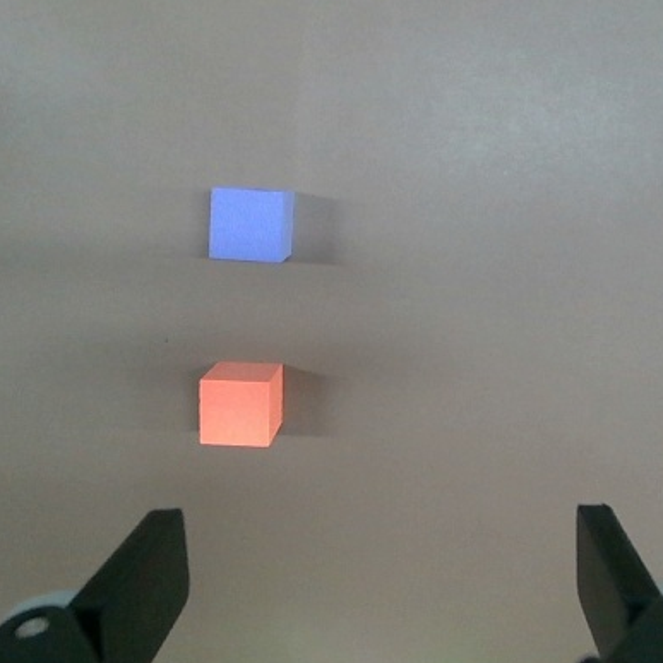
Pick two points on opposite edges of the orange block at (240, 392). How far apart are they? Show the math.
Physical size ≈ 7.5 cm
Opposite edges: (240, 362), (240, 444)
Size in pixels = 444 - 362 = 82 px
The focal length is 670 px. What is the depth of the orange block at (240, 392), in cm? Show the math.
Distance = focal length * physical size / size in pixels = 670 * 7.5 / 82 = 61.3 cm
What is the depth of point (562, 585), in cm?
68.4
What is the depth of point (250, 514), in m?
0.66
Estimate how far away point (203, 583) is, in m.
0.68
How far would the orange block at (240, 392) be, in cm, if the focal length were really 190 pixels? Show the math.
Distance = focal length * physical size / size in pixels = 190 * 7.5 / 82 = 17.4 cm
